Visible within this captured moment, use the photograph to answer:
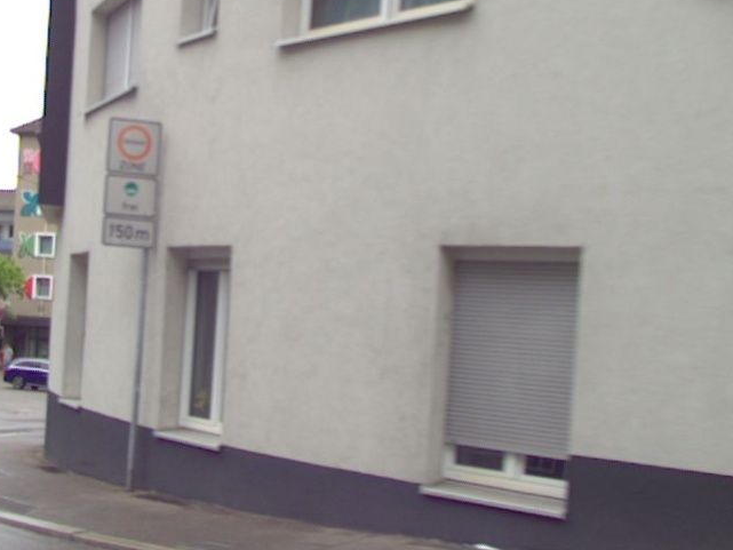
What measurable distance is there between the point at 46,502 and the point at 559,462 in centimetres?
514

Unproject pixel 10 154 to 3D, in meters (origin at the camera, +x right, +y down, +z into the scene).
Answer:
(-23.81, -7.92, 74.44)

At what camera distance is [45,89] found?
16424mm

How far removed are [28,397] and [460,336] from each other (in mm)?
34749

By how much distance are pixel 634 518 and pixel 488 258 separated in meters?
2.35

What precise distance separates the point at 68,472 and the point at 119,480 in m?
1.34

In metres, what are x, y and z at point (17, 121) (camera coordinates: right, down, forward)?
(-23.54, -10.09, 75.11)

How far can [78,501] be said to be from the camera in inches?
441

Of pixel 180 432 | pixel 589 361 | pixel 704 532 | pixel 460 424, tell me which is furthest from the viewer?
pixel 180 432

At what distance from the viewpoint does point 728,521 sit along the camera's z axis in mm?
8317

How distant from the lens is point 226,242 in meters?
12.0

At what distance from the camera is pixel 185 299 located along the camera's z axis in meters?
12.4

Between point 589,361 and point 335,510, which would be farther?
point 335,510

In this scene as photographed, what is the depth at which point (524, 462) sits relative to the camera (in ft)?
31.3

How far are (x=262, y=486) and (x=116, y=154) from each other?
13.0 ft

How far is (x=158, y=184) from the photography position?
491 inches

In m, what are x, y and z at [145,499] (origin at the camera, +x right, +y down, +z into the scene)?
(-2.28, 2.26, 11.51)

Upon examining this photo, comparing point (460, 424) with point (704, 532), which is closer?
point (704, 532)

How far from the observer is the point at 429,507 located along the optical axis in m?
9.61

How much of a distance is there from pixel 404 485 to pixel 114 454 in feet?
15.7

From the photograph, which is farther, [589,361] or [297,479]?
[297,479]

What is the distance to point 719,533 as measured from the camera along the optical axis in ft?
27.2

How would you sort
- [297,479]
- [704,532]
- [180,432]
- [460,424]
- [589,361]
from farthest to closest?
1. [180,432]
2. [297,479]
3. [460,424]
4. [589,361]
5. [704,532]
